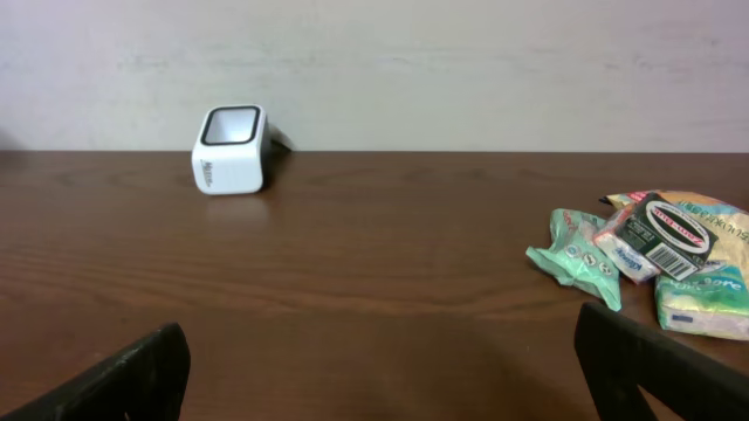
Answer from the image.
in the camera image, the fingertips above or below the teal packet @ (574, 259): Below.
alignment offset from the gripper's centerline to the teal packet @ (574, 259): 7.0 in to the right, 4.2 in down.
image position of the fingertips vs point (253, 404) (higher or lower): Higher.
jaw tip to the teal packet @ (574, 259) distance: 11.7 in.
